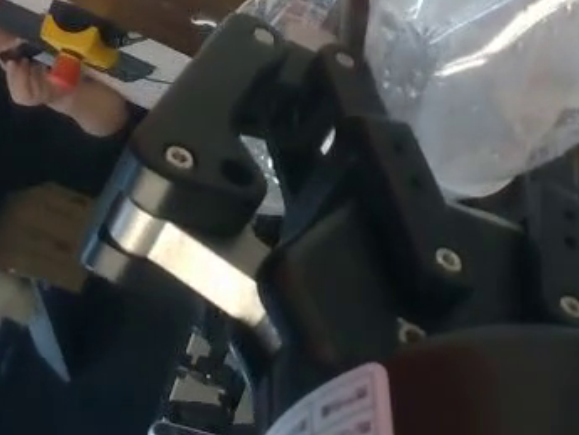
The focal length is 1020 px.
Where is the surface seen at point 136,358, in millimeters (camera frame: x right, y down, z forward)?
(-520, 480, 3490)

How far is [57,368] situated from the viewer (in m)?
3.72

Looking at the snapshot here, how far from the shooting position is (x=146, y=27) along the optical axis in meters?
1.22

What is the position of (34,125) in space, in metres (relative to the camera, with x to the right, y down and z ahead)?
(-0.509, -0.185, 2.035)

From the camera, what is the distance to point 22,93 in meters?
1.70

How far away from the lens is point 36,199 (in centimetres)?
353.7

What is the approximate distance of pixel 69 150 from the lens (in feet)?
6.96

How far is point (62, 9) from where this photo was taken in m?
1.33

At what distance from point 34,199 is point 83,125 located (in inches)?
66.31

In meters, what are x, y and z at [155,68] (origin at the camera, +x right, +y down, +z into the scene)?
(-0.205, -0.228, 1.550)

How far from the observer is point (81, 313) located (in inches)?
145.14

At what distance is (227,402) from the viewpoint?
3.776ft

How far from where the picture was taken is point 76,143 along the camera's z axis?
212.0 cm
